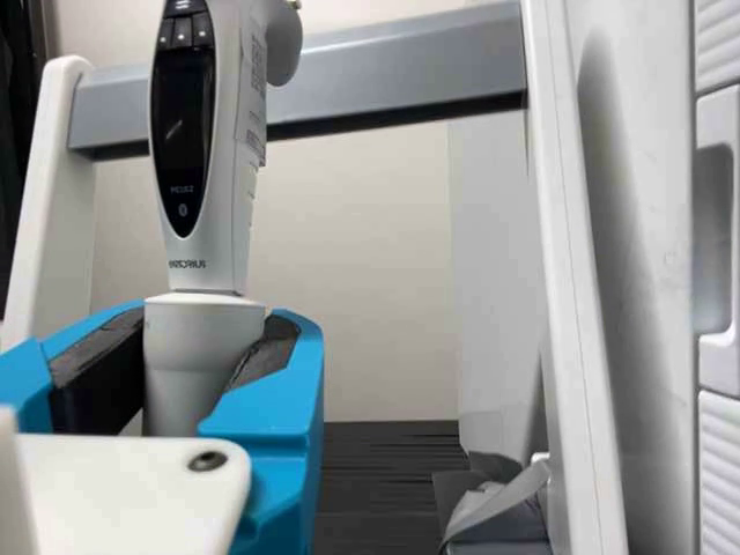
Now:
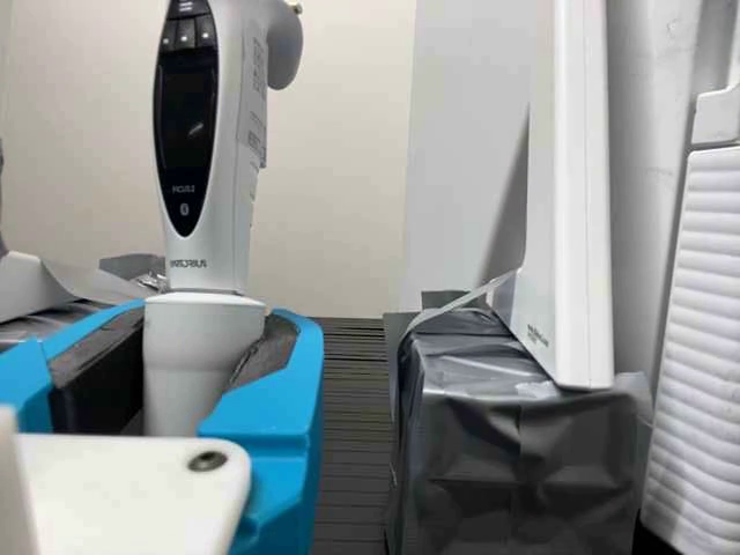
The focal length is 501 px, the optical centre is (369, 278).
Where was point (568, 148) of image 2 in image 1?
[568, 399]
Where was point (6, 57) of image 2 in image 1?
[102, 191]
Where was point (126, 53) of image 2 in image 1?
hidden
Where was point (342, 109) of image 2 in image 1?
[396, 205]
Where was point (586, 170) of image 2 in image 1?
[589, 422]
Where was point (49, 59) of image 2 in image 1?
[138, 190]
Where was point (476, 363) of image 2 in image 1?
out of view
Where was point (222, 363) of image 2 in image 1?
moved
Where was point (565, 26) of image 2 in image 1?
[554, 276]
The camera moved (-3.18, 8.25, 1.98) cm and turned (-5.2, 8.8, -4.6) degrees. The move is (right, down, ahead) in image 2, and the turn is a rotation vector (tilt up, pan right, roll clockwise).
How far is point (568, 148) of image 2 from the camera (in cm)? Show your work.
Match in image 1: (568, 399)
Lens distortion: small
Corrected for the turn = (568, 399) rotated by (5.2, -8.8, 4.6) degrees = (473, 359)
Parallax in y = 359 - 148 = 211 px
Pixels from centre = 359 - 278 = 81 px
Depth = (focal length * move down - pixels from centre * move ahead) / parallax = (501 * 8.25 - 81 * 1.98) / 211 = (4133.25 - 160.38) / 211 = 3972.87 / 211 = 18.8 cm
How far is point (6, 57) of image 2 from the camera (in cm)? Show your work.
Match in image 1: (102, 191)
Lens distortion: small
Corrected for the turn = (102, 191) rotated by (5.2, -8.8, 4.6) degrees = (-3, 104)
Parallax in y = 104 - 57 = 47 px
Pixels from centre = 104 - 278 = -174 px
Depth = (focal length * move down - pixels from centre * move ahead) / parallax = (501 * 8.25 - (-174) * 1.98) / 47 = (4133.25 - (-344.52)) / 47 = 4477.77 / 47 = 95.3 cm
